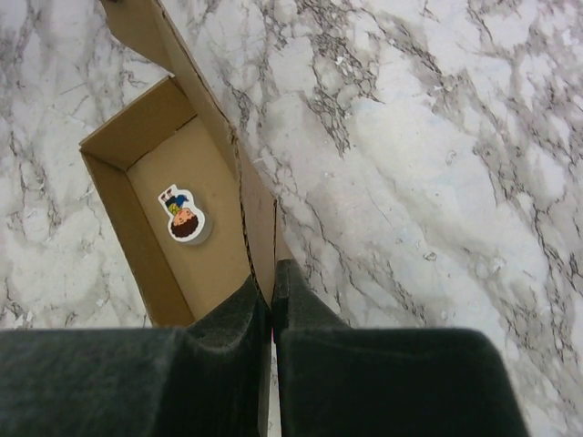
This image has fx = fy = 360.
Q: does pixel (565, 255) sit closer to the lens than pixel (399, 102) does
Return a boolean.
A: true
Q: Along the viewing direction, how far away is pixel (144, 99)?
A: 27.0 cm
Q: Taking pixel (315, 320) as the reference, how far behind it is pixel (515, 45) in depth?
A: 20.6 cm
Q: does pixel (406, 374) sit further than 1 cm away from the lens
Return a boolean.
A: true
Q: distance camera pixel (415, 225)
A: 26.7 cm
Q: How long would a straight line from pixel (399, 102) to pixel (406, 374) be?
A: 29.5 cm
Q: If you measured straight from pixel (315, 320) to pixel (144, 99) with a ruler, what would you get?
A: 24.9 cm
